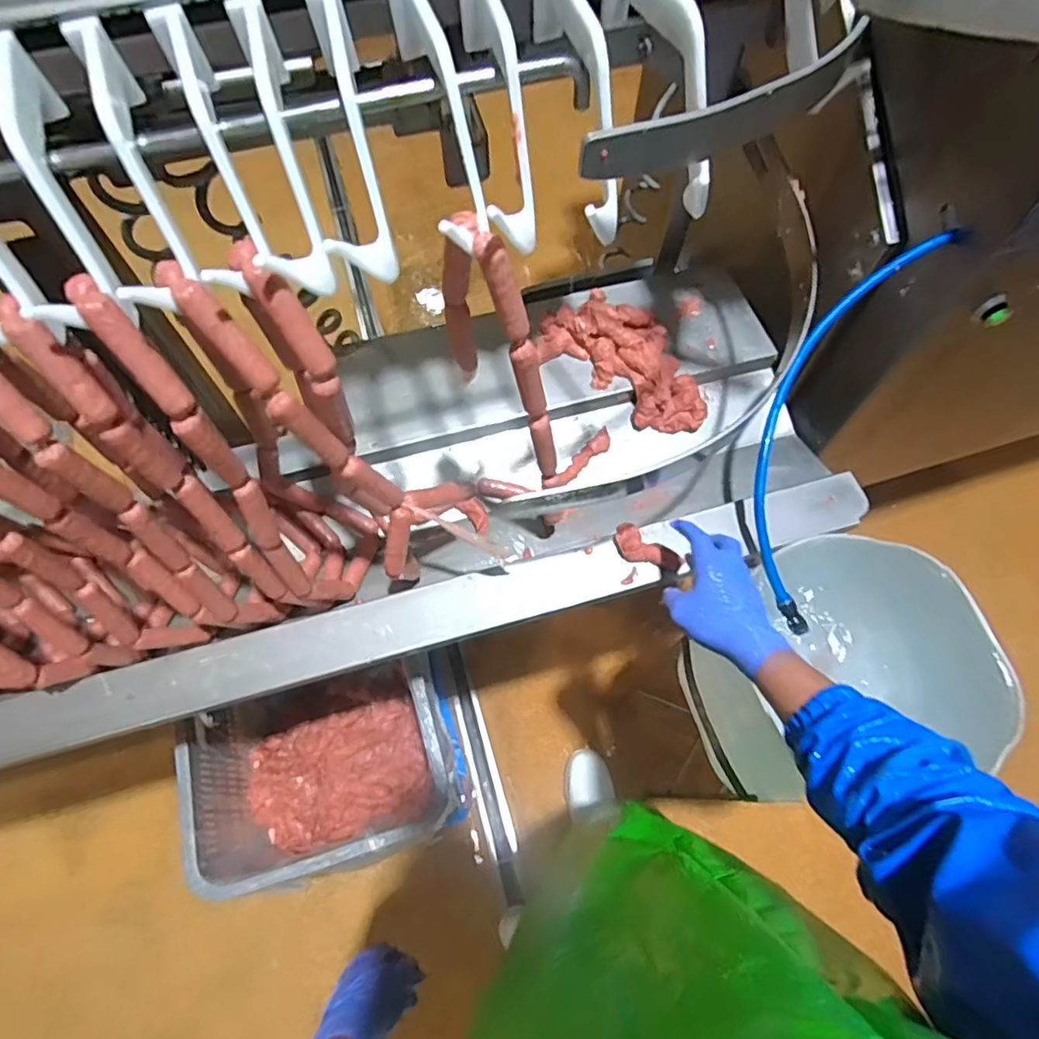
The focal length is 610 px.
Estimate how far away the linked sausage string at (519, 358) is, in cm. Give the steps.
Edges: (475, 215), (545, 482)
True size ~ 24.5 cm
Apparent size = sqrt((545 - 475)**2 + (482 - 215)**2) = 276 px
Distance from the camera = focal length * true size / apparent size = 610 * 24.5 / 276 = 54.1 cm
